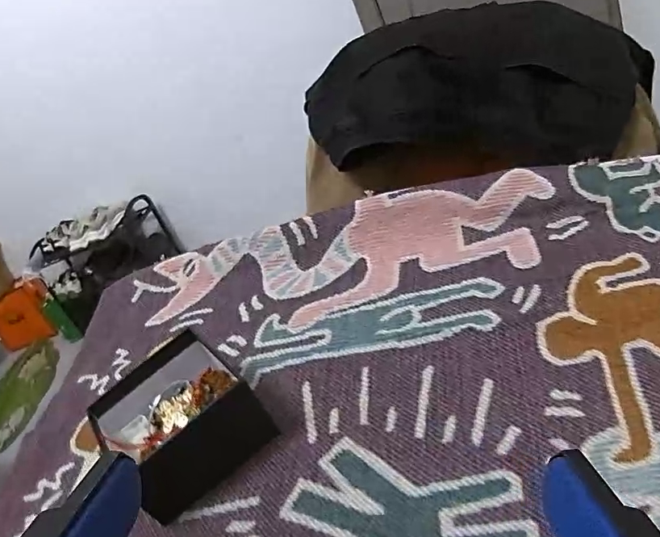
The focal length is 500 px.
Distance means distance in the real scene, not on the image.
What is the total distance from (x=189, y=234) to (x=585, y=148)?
1779mm

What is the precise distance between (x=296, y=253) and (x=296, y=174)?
4.559ft

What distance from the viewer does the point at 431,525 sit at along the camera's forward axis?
9.91 inches

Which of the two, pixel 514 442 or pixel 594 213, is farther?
pixel 594 213

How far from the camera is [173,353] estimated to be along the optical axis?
0.395 meters

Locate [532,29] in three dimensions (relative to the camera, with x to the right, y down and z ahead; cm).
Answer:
(27.1, -33.3, 58.5)

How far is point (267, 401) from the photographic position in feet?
1.250

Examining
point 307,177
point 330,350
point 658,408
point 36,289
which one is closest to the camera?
point 658,408

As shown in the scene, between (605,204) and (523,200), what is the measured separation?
0.082 metres

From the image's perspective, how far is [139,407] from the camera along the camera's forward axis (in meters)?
0.383

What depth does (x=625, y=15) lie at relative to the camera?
4.279 feet

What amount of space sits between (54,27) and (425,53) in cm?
163.5

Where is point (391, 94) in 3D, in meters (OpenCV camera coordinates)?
(0.082, -0.238, 0.644)

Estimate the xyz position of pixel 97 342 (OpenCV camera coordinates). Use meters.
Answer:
(-0.282, 0.085, 0.550)

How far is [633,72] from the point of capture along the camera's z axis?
1.773ft

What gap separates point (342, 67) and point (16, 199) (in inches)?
78.49

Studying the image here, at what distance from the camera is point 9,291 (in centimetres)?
223.9

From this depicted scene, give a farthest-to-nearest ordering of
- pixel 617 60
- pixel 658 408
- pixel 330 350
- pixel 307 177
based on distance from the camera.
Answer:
pixel 307 177
pixel 617 60
pixel 330 350
pixel 658 408

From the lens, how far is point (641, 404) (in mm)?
258

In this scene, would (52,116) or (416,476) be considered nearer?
(416,476)

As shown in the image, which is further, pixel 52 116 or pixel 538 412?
pixel 52 116

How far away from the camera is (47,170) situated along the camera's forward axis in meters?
1.917

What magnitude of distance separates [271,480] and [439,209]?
29.9 centimetres
